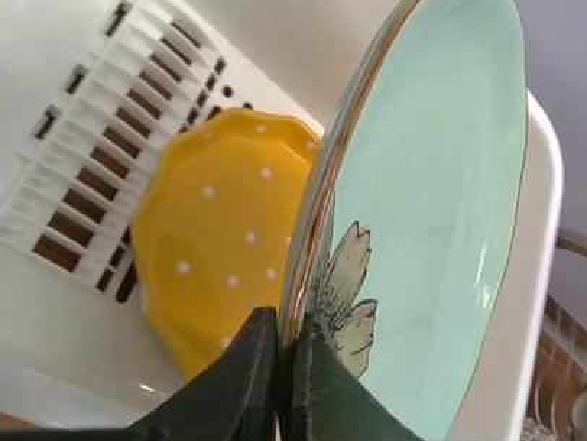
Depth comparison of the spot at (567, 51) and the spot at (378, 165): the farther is the spot at (567, 51).
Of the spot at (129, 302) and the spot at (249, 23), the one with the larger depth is the spot at (249, 23).
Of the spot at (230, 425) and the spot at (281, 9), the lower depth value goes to the spot at (230, 425).
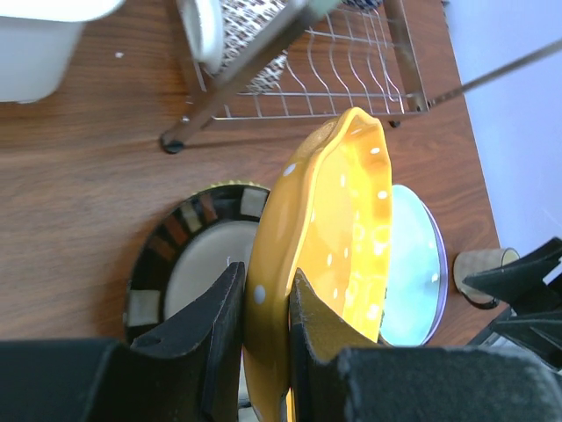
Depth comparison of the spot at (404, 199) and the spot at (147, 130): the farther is the spot at (404, 199).
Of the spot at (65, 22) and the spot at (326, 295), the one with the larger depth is the spot at (326, 295).
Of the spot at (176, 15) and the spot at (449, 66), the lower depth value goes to the spot at (176, 15).
